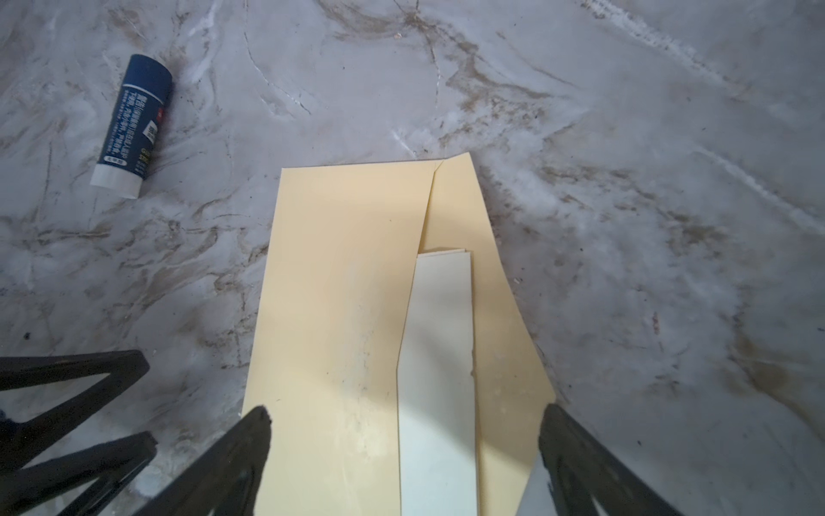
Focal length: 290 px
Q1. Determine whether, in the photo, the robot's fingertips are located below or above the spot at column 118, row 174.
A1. below

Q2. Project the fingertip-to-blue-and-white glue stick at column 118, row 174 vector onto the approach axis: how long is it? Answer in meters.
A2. 0.146

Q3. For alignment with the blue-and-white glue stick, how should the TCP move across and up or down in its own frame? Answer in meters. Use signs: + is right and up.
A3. [-0.199, 0.043]

